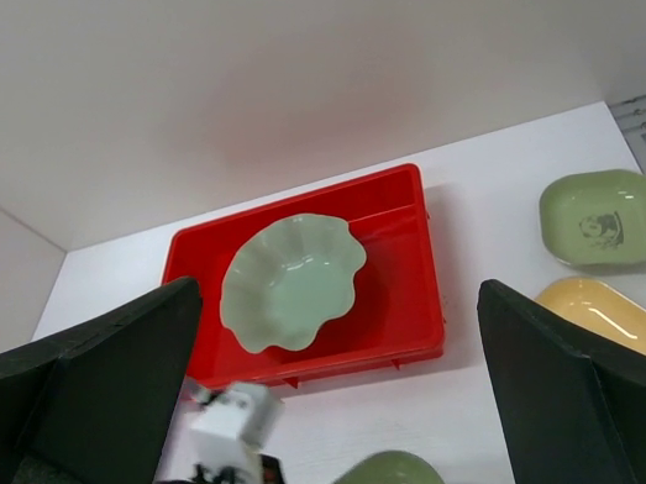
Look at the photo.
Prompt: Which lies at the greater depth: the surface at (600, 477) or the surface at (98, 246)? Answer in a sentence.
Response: My answer is the surface at (98, 246).

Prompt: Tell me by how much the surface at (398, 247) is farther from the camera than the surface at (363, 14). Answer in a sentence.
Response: The surface at (398, 247) sits 10.7 cm further back.

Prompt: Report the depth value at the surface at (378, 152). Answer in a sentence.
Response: It's roughly 82.6 cm from the lens.

